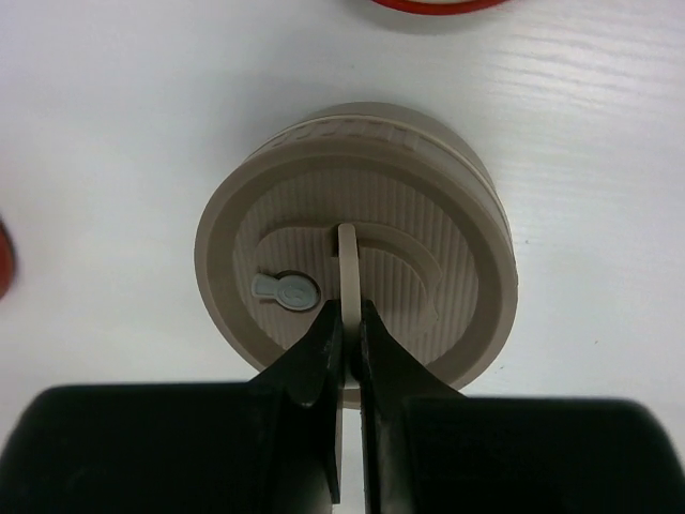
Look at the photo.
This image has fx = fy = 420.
Of the two, the spot at 78,192 and the spot at 441,224, which is closest to the camera? Answer in a sentence.
=> The spot at 78,192 and the spot at 441,224 differ in depth, and the closer of them is the spot at 441,224.
Say how far the beige lid at 427,246 is from the spot at 268,154. Answer in a sentence.
=> Between the beige lid at 427,246 and the spot at 268,154, the distance is 5.7 centimeters.
does the camera sit more than 19 centimeters from the beige lid at 427,246
=> No.
How far away from the viewer does the spot at 546,254 sit? Answer in a sentence.
=> The distance between the lens and the spot at 546,254 is 18.7 centimeters.
Checking: how far is the spot at 268,154 from my camera right now? Answer in a sentence.
=> The spot at 268,154 is at a depth of 12.3 centimeters.
I want to know how far the spot at 614,193 is from the spot at 78,192. Answer in a sentence.
=> The spot at 614,193 and the spot at 78,192 are 25.8 centimeters apart.
I'd like to know the distance between the spot at 441,224 and the spot at 562,304. Answer in a sentence.
=> The 3D distance between the spot at 441,224 and the spot at 562,304 comes to 10.7 centimeters.
The spot at 5,206 is how far from the camera? Answer in a sentence.
=> From the viewpoint of this photo, the spot at 5,206 is 23.7 centimeters away.
